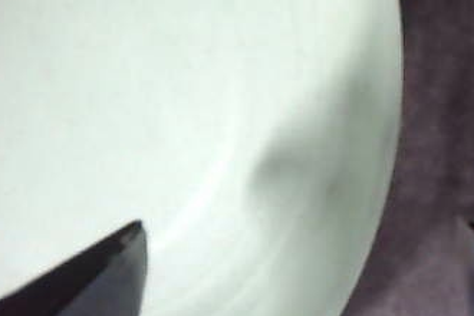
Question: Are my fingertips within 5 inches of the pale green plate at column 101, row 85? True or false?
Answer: true

